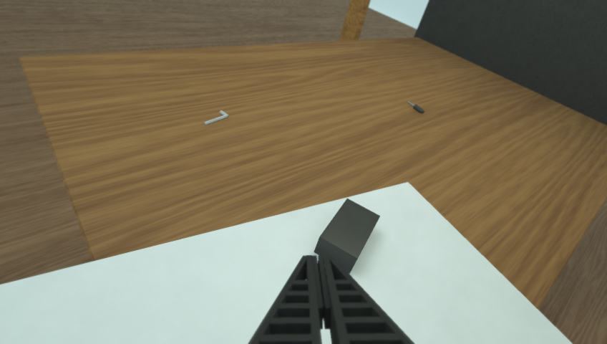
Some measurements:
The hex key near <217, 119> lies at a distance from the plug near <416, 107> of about 370 mm.
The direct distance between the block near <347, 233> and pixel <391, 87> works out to 461 mm.
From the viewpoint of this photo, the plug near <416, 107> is 594 mm away.
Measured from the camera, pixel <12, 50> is 1919 mm away.
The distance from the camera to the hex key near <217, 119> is 433 mm.
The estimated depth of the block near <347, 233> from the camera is 294 mm.
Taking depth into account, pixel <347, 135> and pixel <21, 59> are 481 mm apart.
